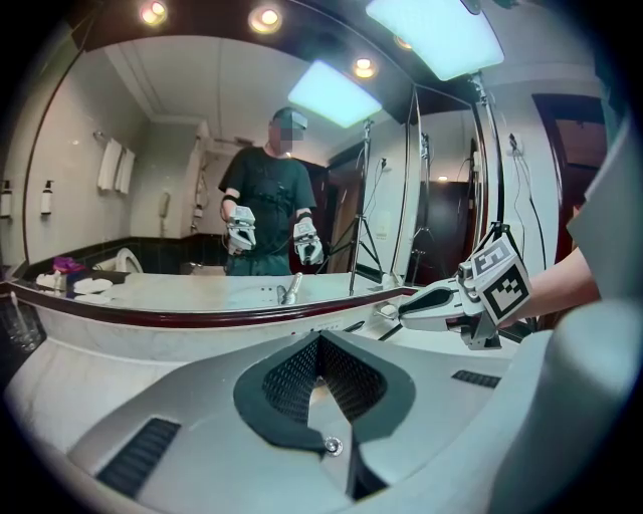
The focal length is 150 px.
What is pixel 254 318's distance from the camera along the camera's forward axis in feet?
0.942

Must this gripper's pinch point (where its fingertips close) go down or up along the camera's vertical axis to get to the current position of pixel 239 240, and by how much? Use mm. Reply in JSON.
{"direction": "up", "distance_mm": 102}

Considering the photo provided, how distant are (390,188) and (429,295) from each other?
0.968 metres

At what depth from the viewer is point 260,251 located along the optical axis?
0.840 meters

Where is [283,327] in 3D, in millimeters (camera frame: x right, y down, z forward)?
(-84, 172, 331)

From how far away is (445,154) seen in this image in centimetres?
65.9

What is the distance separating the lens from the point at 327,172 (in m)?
1.821

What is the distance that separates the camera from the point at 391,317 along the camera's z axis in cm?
43.4

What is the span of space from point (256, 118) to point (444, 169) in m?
1.840

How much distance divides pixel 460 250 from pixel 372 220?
61.2cm

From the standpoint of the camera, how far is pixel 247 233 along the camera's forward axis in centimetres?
51.6

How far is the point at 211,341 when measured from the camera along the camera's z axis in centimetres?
25.0

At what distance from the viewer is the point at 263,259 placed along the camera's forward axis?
864 mm

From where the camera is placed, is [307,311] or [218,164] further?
[218,164]

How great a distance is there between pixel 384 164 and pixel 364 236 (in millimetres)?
585

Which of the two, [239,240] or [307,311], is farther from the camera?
[239,240]

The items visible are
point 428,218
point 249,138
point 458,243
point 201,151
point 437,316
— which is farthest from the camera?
point 249,138

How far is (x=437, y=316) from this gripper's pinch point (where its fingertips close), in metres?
0.171

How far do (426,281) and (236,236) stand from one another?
3.252 feet

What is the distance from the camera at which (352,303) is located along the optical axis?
0.429 meters

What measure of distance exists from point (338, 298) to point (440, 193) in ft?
2.838

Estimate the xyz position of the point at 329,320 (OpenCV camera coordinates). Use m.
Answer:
(0.026, 0.183, 0.399)

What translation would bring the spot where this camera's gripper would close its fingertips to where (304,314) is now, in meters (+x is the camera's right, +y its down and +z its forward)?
(-0.043, 0.090, 0.236)

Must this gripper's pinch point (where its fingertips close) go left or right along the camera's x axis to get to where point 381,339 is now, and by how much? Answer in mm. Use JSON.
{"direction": "right", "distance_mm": 184}

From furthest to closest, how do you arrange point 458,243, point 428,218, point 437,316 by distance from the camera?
point 428,218 > point 458,243 > point 437,316

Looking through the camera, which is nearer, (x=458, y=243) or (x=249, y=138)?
(x=458, y=243)

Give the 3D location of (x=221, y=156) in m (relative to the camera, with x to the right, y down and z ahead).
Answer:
(-1.282, -1.296, 1.571)
